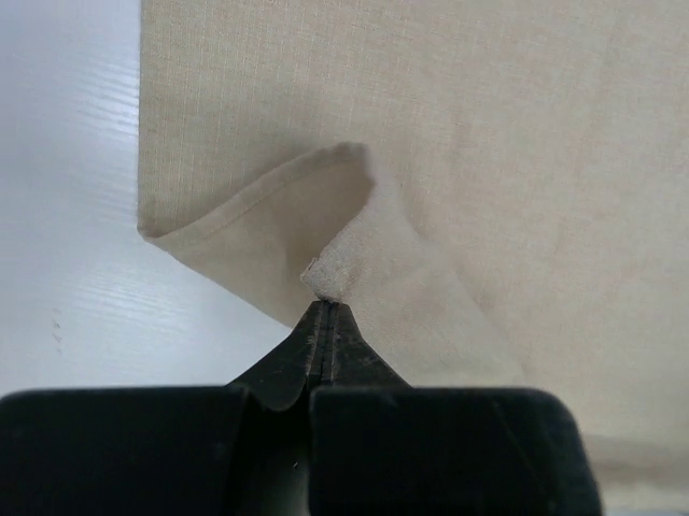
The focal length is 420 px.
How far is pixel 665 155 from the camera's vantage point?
0.864 feet

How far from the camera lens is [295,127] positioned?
0.711ft

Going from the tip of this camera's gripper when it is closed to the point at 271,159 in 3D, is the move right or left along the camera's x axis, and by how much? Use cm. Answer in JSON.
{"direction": "left", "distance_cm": 3.4}

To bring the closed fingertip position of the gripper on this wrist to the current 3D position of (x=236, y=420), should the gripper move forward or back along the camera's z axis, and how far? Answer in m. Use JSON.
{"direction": "back", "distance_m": 0.113}

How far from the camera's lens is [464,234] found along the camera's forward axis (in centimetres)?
25.4

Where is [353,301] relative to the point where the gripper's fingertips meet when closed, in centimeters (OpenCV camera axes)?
(0.9, 0.6, 10.2)

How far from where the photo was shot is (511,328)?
0.925 ft

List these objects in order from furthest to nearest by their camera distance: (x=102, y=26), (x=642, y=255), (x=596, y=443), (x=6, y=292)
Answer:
(x=596, y=443) > (x=642, y=255) > (x=6, y=292) > (x=102, y=26)

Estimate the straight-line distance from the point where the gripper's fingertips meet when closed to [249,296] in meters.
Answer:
0.103

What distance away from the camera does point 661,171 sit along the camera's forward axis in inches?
10.49

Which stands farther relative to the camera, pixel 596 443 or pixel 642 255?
pixel 596 443

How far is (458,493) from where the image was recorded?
0.097 ft

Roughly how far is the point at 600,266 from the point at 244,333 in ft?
0.766

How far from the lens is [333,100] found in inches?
8.52

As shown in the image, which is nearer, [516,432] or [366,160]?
[516,432]

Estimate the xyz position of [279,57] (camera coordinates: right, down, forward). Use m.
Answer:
(-0.033, -0.101, 0.204)

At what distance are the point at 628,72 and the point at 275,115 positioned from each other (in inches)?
8.07

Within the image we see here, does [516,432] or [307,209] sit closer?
[516,432]

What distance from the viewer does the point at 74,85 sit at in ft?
0.627

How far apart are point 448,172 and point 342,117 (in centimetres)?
6.8

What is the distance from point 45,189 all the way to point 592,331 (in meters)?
0.340

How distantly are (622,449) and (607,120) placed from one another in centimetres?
25.1

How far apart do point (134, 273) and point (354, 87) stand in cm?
15.1

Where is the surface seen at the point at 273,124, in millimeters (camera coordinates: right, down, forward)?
(-37, -71, 214)

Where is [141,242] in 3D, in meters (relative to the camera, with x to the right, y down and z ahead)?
(-0.107, -0.011, 0.217)

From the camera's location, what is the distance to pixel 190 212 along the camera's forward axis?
0.218 m

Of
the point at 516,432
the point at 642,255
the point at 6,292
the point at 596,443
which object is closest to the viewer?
the point at 516,432
